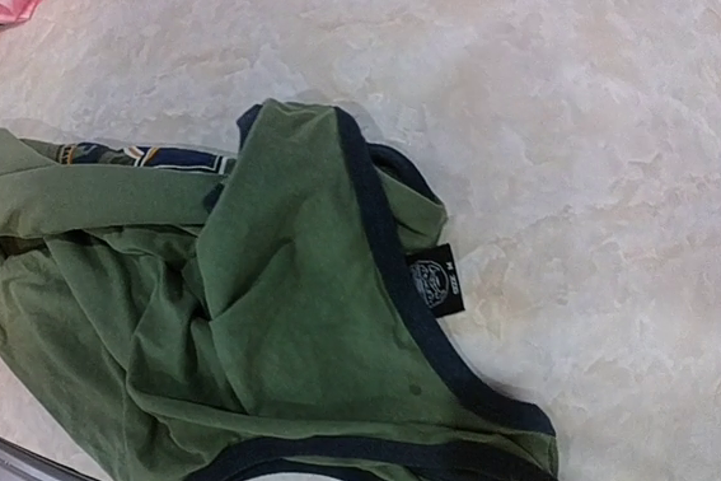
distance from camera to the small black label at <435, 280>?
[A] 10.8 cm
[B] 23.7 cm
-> B
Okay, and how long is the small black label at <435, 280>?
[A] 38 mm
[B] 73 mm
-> A
